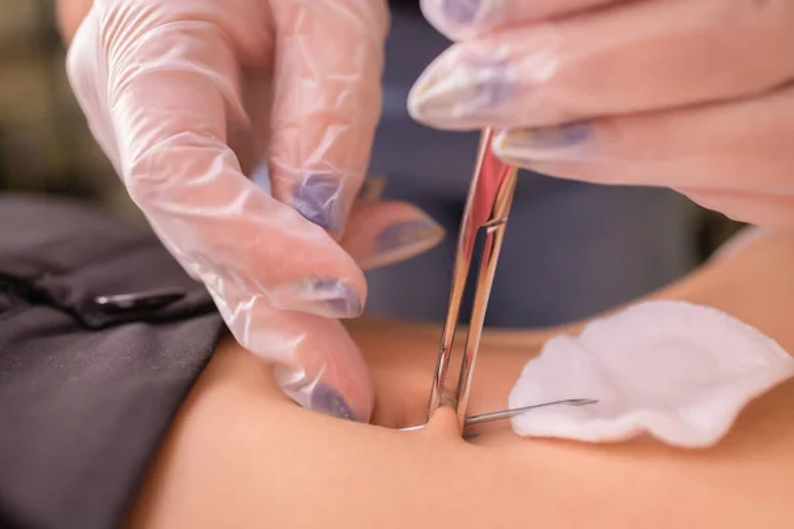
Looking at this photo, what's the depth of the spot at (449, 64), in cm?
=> roughly 18.2 centimeters
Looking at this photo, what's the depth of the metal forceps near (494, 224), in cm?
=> roughly 20.0 centimeters
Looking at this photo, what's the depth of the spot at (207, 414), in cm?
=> roughly 20.0 centimeters
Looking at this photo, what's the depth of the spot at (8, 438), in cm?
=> roughly 18.4 centimeters
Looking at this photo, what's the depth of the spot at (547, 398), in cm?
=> roughly 21.0 centimeters
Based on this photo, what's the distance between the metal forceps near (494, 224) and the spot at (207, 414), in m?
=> roughly 0.063 meters
